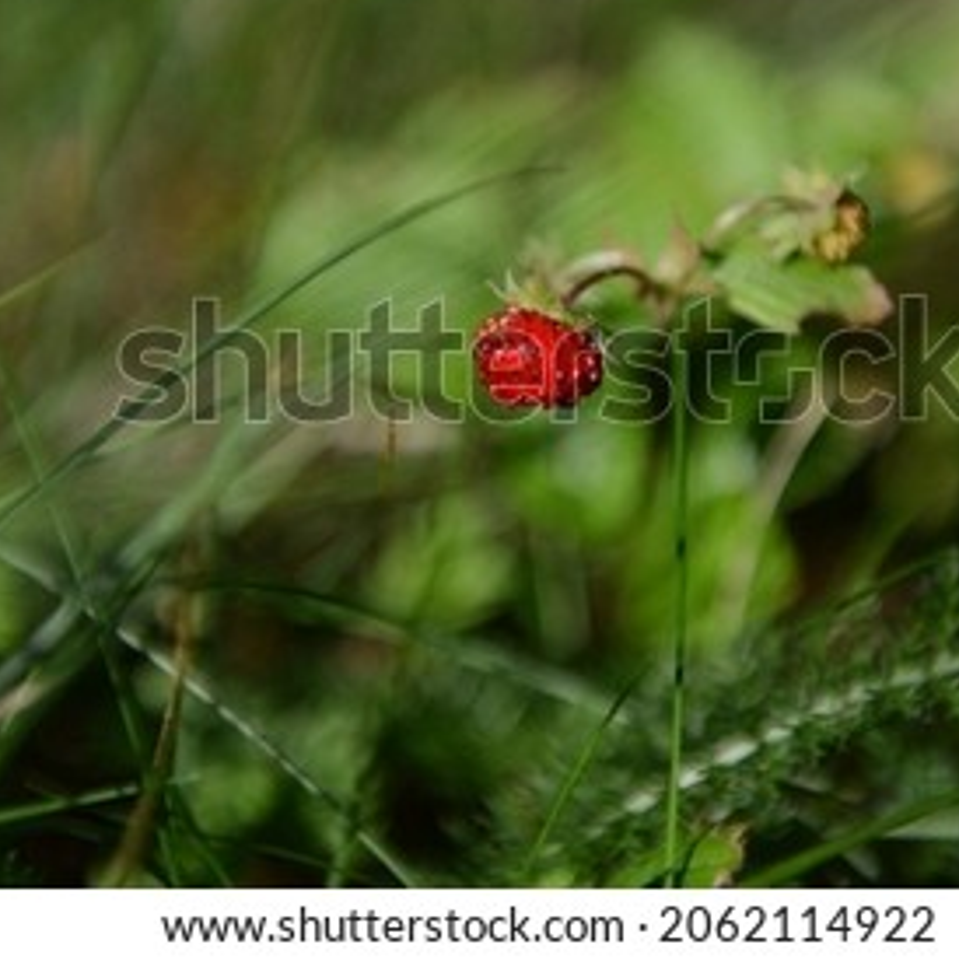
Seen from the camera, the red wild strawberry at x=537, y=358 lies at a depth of 31.5 centimetres.
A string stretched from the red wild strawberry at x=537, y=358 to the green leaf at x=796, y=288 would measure 2.7 centimetres.
